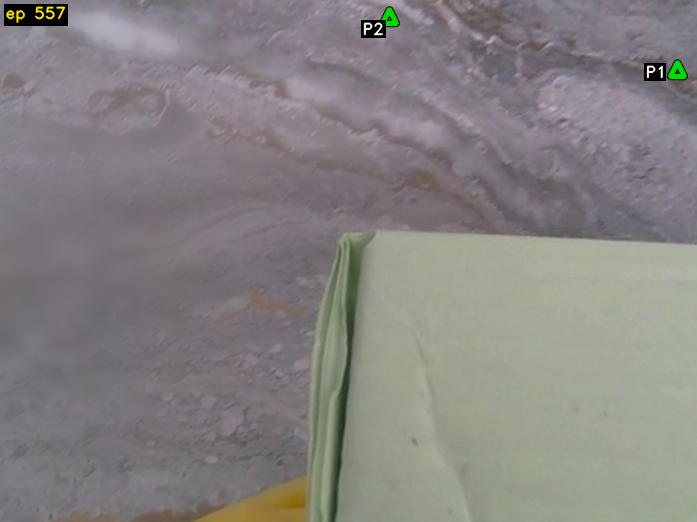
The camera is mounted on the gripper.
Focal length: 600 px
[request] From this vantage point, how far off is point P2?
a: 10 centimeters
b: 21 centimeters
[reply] b
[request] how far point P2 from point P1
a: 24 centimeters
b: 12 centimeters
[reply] b
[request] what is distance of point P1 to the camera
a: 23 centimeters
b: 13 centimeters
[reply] a
